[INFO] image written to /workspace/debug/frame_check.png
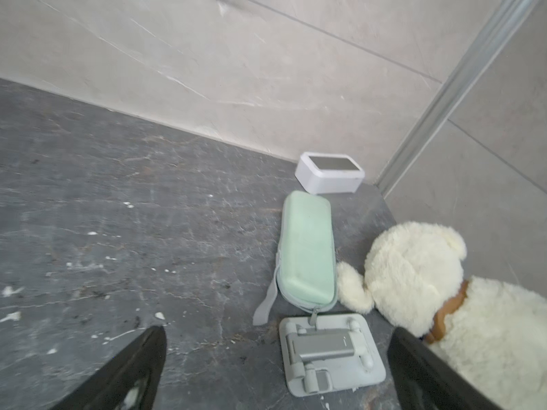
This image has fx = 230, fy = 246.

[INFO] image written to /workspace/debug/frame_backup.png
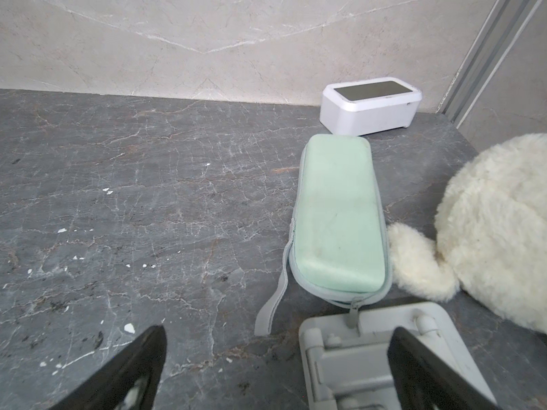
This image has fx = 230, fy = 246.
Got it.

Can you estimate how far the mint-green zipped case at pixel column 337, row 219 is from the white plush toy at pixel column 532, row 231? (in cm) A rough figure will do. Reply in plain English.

In the real scene, the white plush toy at pixel column 532, row 231 and the mint-green zipped case at pixel column 337, row 219 are separated by 12 centimetres, point to point.

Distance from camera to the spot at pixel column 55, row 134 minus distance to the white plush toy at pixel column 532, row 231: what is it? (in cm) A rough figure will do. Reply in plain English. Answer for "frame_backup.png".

The spot at pixel column 55, row 134 is more remote from the camera than the white plush toy at pixel column 532, row 231 by 18 centimetres.

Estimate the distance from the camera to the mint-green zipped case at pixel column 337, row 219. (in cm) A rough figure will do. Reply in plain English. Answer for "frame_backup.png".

The depth of the mint-green zipped case at pixel column 337, row 219 is 19 centimetres.

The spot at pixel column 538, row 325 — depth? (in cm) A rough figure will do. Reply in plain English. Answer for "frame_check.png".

From where the picture was taken, the spot at pixel column 538, row 325 is about 21 centimetres away.

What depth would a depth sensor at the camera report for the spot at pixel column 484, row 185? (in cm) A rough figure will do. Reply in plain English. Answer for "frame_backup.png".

The spot at pixel column 484, row 185 has a depth from the camera of 15 centimetres.

